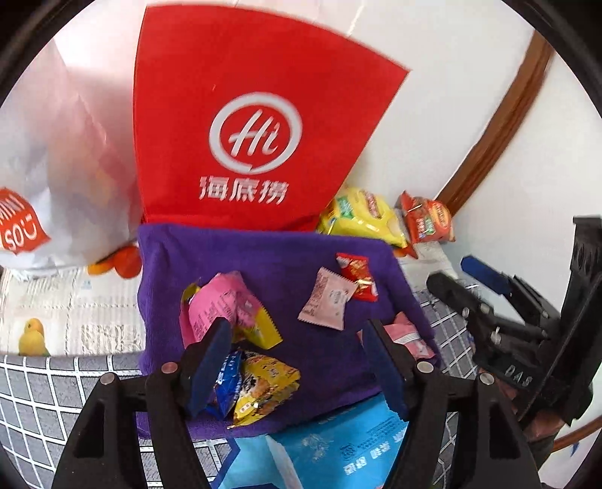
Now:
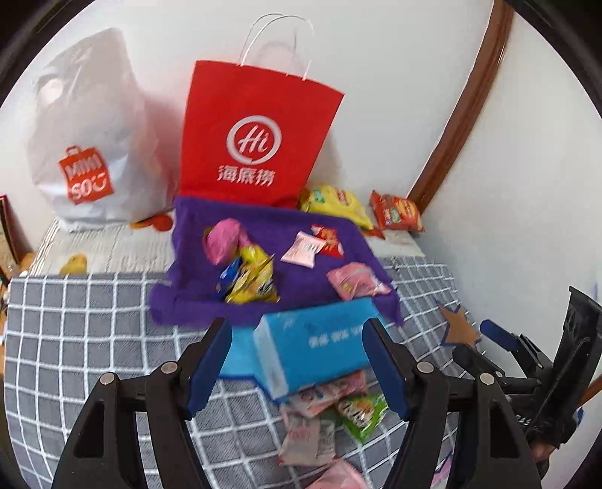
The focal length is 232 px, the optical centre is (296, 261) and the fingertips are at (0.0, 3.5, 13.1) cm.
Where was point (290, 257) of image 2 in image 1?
[311, 313]
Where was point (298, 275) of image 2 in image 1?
[323, 342]
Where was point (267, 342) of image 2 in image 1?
[288, 471]
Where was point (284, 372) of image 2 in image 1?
out of view
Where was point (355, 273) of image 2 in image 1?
[395, 333]
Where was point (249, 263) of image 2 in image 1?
[255, 354]
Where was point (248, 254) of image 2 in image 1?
[252, 336]
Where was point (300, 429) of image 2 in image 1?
out of view
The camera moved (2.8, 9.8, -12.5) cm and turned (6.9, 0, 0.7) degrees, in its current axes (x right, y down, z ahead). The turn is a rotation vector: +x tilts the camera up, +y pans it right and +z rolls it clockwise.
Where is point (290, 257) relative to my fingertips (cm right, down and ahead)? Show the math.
Same point in image 1: (311, 313)
Lens distortion: small
Without the rotation = (311, 313) rotated by (-6.9, 0, -0.7) degrees = (312, 343)
Shift in y = 343 - 257 = 86 px
Pixels from centre = 343 - 261 = 82 px
Depth = (focal length * move down - pixels from centre * move ahead) / shift = (232 * 9.8 - 82 * (-12.5)) / 86 = (2273.6 - (-1025)) / 86 = 3298.6 / 86 = 38.4 cm
Right of the camera = (x - centre x) * depth / focal length = (290 - 296) * 38.4 / 232 = -1.0 cm
Down from the camera = (y - centre y) * depth / focal length = (257 - 261) * 38.4 / 232 = -0.7 cm
From the fingertips = (right, down, depth) - fingertips = (-1.0, -0.7, 38.4) - (0.0, 3.5, 13.1) = (-1.0, -4.2, 25.3) cm
Between the fingers? no
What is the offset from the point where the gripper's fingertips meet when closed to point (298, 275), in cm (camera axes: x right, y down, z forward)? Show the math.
Same point in image 1: (323, 342)
Lens distortion: small
Without the rotation = (323, 342) rotated by (-6.9, 0, -0.7) degrees = (326, 375)
Shift in y = 375 - 275 = 100 px
Pixels from centre = 375 - 261 = 114 px
Depth = (focal length * move down - pixels from centre * move ahead) / shift = (232 * 9.8 - 114 * (-12.5)) / 100 = (2273.6 - (-1425)) / 100 = 3698.6 / 100 = 37.0 cm
Right of the camera = (x - centre x) * depth / focal length = (298 - 296) * 37.0 / 232 = 0.3 cm
Down from the camera = (y - centre y) * depth / focal length = (275 - 261) * 37.0 / 232 = 2.2 cm
From the fingertips = (right, down, depth) - fingertips = (0.3, 2.2, 37.0) - (0.0, 3.5, 13.1) = (0.3, -1.3, 23.9) cm
Between the fingers? no
